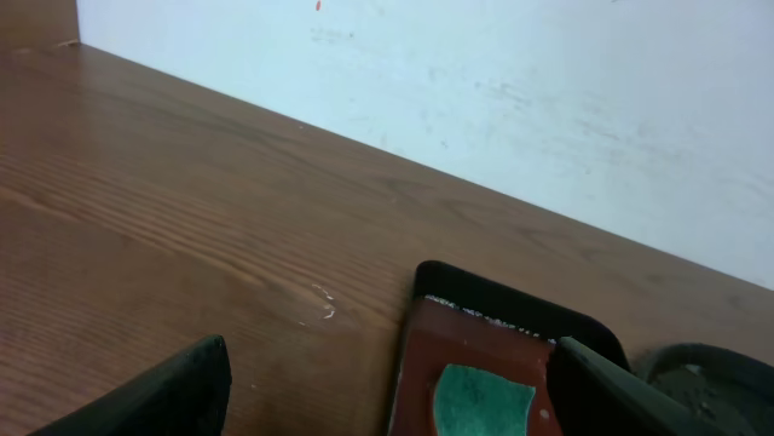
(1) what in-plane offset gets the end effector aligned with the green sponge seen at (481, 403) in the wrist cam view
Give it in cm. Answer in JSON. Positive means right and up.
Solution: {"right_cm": 6.0, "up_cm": -14.7}
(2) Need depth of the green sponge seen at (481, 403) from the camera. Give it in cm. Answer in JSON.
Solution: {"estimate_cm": 25.3}
